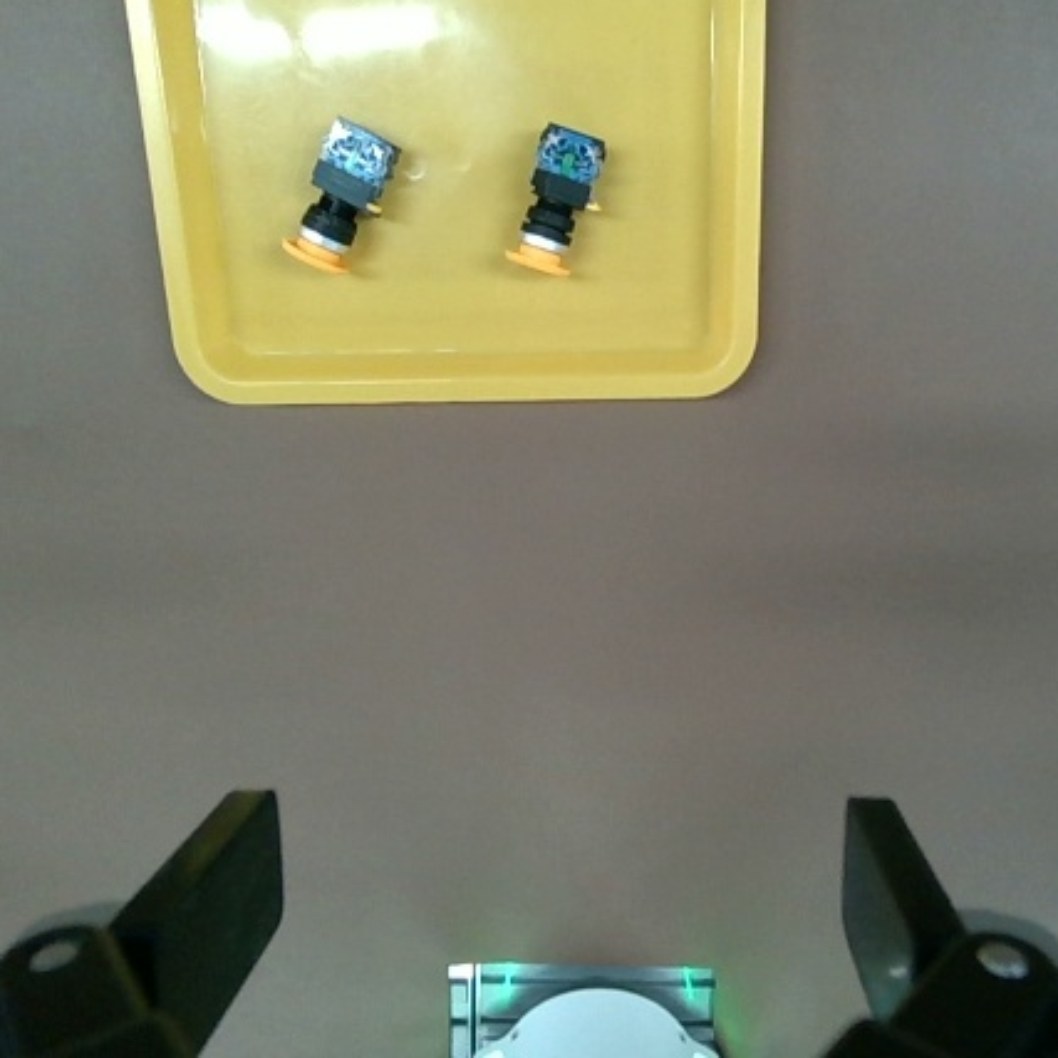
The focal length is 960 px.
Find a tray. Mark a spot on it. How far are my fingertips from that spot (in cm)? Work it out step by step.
Where the fingertips would meet: at (572, 816), depth ≈ 16.4 cm
Tray: at (211, 343), depth ≈ 55.2 cm
Ahead = object depth - fingertip depth = 55.2 - 16.4 = 38.8 cm
Right of the fingertips ≈ -23.4 cm
Down from the fingertips ≈ -13.1 cm
Distance = √(ahead² + right² + down²) = √(38.8² + (-23.4)² + (-13.1)²) = 47.2 cm
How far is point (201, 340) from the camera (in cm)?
54.4
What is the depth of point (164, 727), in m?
0.639
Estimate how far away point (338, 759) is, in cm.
64.9
